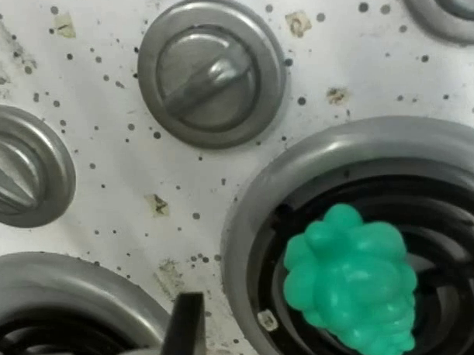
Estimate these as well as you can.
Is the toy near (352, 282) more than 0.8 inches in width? Yes.
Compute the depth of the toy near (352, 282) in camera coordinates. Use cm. It's 16.7 centimetres away.
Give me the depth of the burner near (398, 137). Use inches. Roughly 7.7 inches from the viewpoint.
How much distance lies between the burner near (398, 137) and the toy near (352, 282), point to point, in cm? Straight line: 6.0 centimetres.
